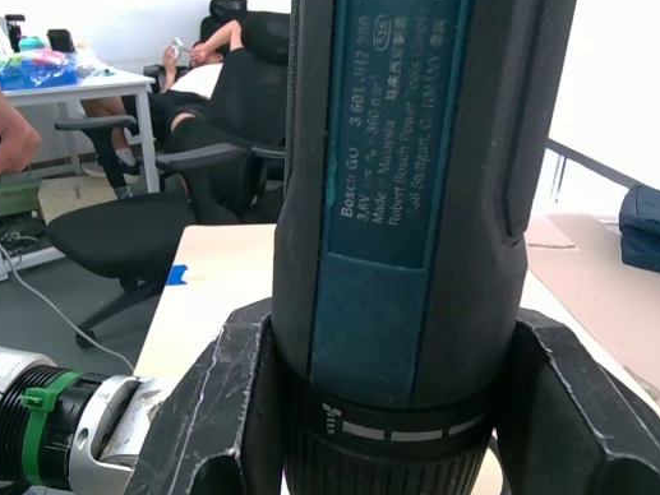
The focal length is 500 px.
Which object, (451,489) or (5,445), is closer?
(451,489)

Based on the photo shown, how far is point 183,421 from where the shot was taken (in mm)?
61

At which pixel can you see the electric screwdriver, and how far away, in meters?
(414, 211), 0.060 meters

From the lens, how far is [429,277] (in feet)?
0.202

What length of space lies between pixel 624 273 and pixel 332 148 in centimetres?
59.2

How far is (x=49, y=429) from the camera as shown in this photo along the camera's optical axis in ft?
0.753

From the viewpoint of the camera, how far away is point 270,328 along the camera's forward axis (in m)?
0.079

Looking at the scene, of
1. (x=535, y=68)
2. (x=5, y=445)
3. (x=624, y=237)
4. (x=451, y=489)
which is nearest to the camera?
(x=535, y=68)

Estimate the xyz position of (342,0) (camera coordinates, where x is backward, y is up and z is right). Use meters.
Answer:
(-0.058, 0.028, 0.002)

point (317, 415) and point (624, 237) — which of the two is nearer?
point (317, 415)

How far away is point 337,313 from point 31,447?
0.226 meters

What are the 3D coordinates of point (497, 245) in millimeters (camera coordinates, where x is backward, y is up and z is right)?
(-62, 0, 21)

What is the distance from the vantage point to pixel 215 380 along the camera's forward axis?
0.064 m

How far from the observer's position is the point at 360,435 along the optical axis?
0.233ft

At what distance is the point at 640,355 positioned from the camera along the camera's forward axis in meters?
0.416

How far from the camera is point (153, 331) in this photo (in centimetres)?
44.9

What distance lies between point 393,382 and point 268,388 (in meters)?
0.018

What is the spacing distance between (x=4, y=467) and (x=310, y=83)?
252 millimetres
